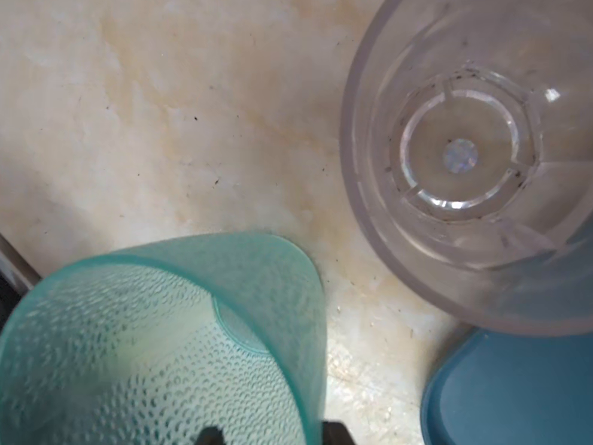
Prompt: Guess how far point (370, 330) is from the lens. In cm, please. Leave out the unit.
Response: 19

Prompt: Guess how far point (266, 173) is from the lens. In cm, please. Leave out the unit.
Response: 19

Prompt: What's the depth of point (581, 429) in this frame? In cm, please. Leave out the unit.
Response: 17

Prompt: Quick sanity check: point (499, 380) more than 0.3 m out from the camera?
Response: no

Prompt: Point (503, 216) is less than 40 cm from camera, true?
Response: yes

